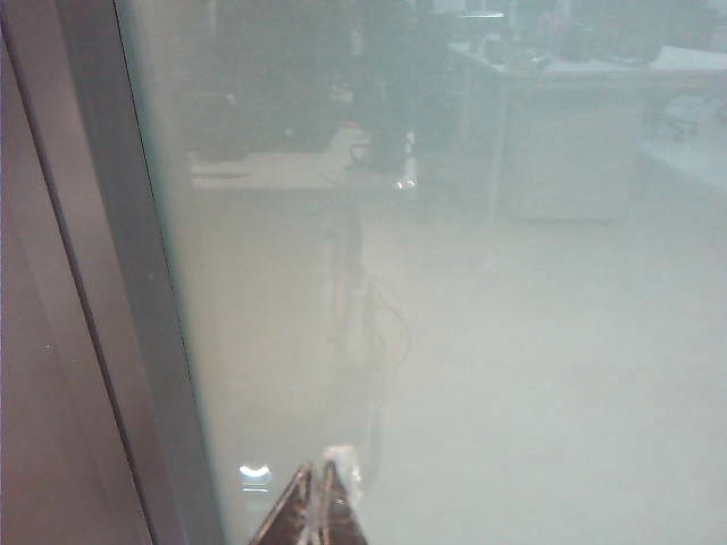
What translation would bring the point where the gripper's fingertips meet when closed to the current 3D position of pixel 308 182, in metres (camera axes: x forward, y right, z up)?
(0.217, -0.028, 0.091)

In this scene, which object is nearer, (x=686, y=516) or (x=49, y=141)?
(x=49, y=141)

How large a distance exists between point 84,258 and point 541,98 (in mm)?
278

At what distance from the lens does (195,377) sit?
378 mm

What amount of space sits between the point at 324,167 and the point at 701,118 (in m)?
0.207

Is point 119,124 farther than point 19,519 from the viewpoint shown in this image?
No

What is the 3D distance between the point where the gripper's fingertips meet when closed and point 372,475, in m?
0.326

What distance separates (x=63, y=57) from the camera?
0.256 m

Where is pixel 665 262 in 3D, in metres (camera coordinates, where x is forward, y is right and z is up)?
(0.312, 0.177, 0.005)

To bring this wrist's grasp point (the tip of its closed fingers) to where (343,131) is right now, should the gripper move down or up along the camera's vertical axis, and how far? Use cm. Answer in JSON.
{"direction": "up", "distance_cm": 11.8}

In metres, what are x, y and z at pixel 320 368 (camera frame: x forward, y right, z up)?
(0.369, -0.035, -0.070)

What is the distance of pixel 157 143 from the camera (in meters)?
0.311

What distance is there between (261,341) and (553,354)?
0.198 meters

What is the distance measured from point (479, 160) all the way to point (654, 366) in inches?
6.99

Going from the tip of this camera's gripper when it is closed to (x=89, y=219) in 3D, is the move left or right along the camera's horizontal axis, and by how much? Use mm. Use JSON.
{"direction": "left", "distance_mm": 152}

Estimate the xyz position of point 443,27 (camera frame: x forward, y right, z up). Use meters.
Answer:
(0.274, 0.039, 0.128)

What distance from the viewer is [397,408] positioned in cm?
37.0

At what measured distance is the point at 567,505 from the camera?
1.285 feet

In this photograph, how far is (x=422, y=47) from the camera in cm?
27.8

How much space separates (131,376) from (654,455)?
1.202 feet

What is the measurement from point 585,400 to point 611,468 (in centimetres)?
6.6

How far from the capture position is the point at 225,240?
1.100ft

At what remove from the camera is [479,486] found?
393 millimetres

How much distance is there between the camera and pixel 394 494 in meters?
0.404
